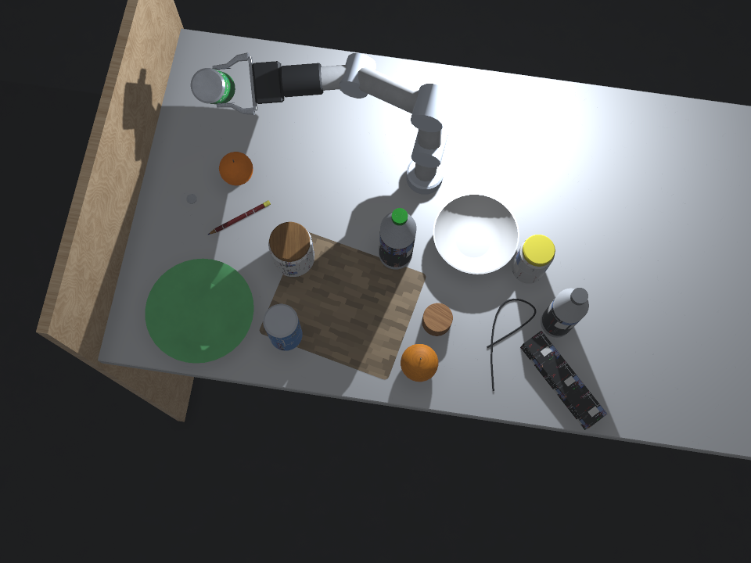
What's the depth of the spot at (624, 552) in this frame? Roughly 2.37 m.
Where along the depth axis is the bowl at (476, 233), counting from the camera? About 1.74 m.
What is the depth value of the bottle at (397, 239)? Looks like 1.57 m.
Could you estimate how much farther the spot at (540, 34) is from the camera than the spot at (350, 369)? Estimated 1.22 m.
